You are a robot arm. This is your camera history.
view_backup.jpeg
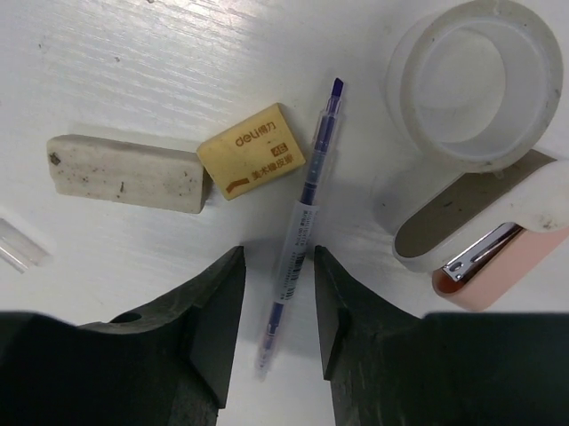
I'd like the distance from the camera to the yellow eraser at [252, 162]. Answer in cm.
The image puts the yellow eraser at [252, 162] at a depth of 12.0 cm.
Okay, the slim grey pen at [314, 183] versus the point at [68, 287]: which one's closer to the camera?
Between the slim grey pen at [314, 183] and the point at [68, 287], the one that comes first in depth is the slim grey pen at [314, 183].
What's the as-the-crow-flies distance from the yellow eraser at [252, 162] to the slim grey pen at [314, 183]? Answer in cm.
The actual distance between the yellow eraser at [252, 162] and the slim grey pen at [314, 183] is close to 2.7 cm.
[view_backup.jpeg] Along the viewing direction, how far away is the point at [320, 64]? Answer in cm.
The range from the camera to the point at [320, 64] is 11.8 cm.
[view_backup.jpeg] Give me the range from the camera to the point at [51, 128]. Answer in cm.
The point at [51, 128] is at a depth of 12.5 cm.
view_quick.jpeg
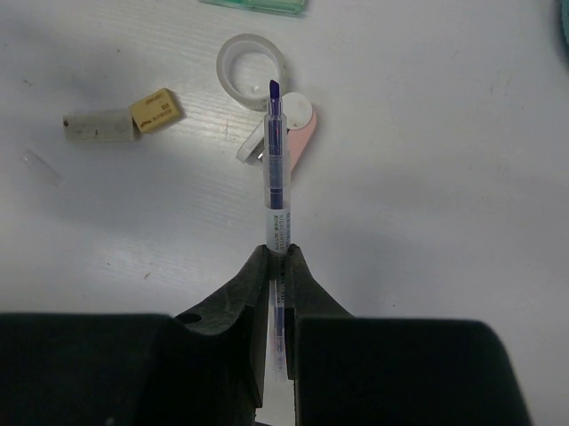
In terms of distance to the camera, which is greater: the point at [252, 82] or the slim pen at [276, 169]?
Given the point at [252, 82] and the slim pen at [276, 169], the farther one from the lens is the point at [252, 82].
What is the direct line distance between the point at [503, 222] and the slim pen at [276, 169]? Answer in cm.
The slim pen at [276, 169] lies at a distance from the point at [503, 222] of about 23.6 cm.
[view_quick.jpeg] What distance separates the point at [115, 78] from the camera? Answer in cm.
The camera sees the point at [115, 78] at a depth of 26.7 cm.
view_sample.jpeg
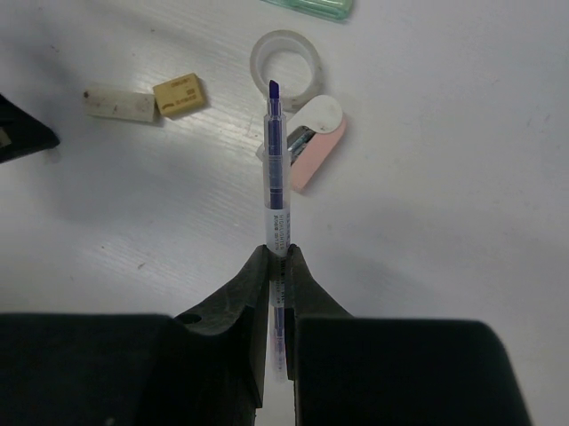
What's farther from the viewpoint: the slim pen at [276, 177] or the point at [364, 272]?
Of the pair the slim pen at [276, 177] and the point at [364, 272], the one farther out is the point at [364, 272].
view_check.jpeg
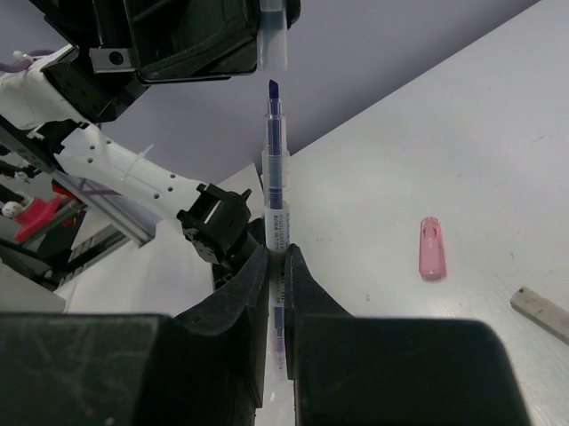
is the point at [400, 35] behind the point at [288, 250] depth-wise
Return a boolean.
True
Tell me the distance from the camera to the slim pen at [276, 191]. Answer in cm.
The depth of the slim pen at [276, 191] is 13.0 cm.
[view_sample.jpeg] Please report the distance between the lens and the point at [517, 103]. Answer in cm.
The camera depth at the point at [517, 103] is 25.4 cm.
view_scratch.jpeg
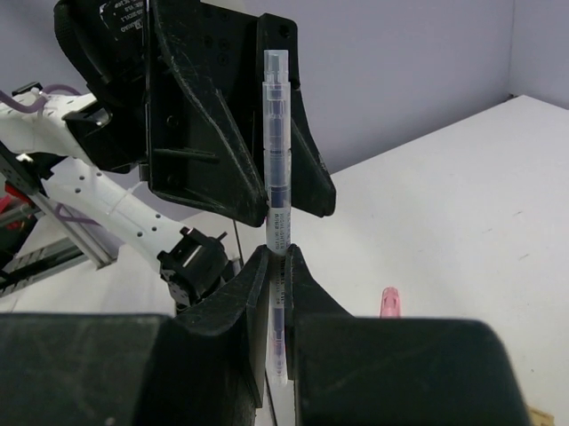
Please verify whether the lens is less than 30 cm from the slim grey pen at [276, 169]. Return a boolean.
True
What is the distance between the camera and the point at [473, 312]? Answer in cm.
In this image, the depth of the point at [473, 312] is roughly 43.0 cm.
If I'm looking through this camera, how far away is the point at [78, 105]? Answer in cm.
The camera sees the point at [78, 105] at a depth of 33.4 cm.
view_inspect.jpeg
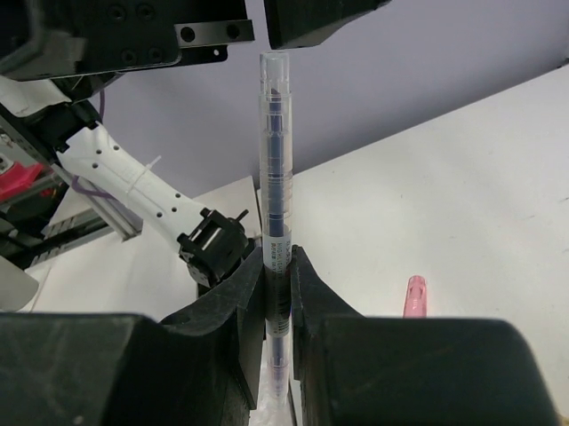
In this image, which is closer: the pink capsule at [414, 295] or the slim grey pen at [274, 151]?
From the camera's viewpoint, the closer of the pink capsule at [414, 295] and the slim grey pen at [274, 151] is the slim grey pen.
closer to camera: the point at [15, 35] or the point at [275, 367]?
In the comparison between the point at [15, 35] and the point at [275, 367], the closer to the camera is the point at [15, 35].
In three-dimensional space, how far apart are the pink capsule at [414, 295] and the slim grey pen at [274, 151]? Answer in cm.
Measured point to point, the pink capsule at [414, 295] and the slim grey pen at [274, 151] are 39.5 cm apart.
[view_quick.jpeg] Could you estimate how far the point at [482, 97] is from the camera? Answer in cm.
The image puts the point at [482, 97] at a depth of 26.6 cm.
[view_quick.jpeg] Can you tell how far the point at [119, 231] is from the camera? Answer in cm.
The distance between the lens and the point at [119, 231] is 28.4 cm.
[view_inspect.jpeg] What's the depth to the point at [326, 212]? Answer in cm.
Judging by eye, the point at [326, 212] is 61.8 cm from the camera.
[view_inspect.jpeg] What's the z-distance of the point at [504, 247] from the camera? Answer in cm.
The point at [504, 247] is at a depth of 45.5 cm.
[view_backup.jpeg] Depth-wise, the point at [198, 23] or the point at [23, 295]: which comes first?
From the camera's viewpoint, the closer of the point at [198, 23] and the point at [23, 295] is the point at [198, 23].
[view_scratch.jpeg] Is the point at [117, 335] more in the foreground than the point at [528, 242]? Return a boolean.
True
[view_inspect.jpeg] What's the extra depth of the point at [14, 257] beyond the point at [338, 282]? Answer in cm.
Along the depth axis, the point at [14, 257] lies beyond the point at [338, 282] by 169.7 cm.
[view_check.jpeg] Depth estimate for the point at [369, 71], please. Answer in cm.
The distance between the lens and the point at [369, 71] is 71.4 cm.
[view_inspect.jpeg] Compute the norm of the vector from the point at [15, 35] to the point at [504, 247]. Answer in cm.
The actual distance between the point at [15, 35] and the point at [504, 247] is close to 51.5 cm.
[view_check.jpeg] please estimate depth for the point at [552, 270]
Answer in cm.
The camera depth at the point at [552, 270] is 33.4 cm.
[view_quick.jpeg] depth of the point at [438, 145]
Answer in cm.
From the lens, the point at [438, 145] is about 27.2 cm away.
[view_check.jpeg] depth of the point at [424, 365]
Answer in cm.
Along the camera's viewing axis, the point at [424, 365] is 3.1 cm out.
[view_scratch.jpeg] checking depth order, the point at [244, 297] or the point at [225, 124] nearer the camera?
Of the point at [244, 297] and the point at [225, 124], nearest the camera position is the point at [244, 297].
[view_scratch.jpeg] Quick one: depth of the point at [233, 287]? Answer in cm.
The point at [233, 287] appears at a camera distance of 9.7 cm.
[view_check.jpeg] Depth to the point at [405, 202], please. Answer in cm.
In camera coordinates, the point at [405, 202] has a depth of 48.6 cm.
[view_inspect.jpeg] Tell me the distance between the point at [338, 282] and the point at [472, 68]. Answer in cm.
The actual distance between the point at [338, 282] and the point at [472, 68] is close to 54.2 cm.
